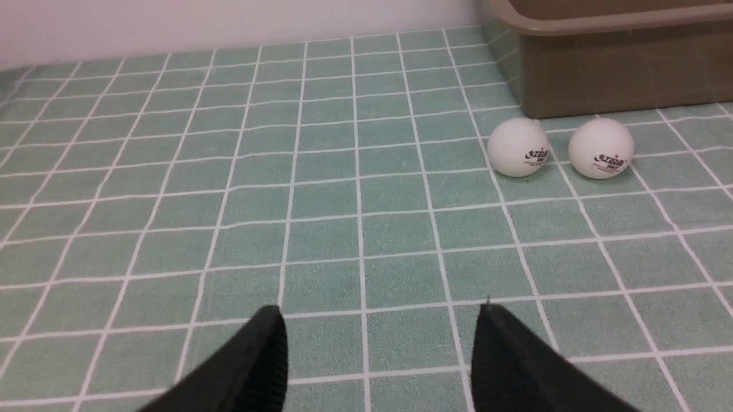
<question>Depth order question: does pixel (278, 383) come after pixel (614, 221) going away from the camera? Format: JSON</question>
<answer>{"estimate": false}</answer>
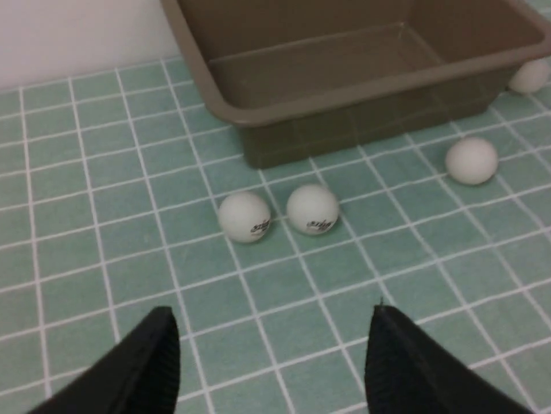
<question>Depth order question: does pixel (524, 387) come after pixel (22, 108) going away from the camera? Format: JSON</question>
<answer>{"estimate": false}</answer>
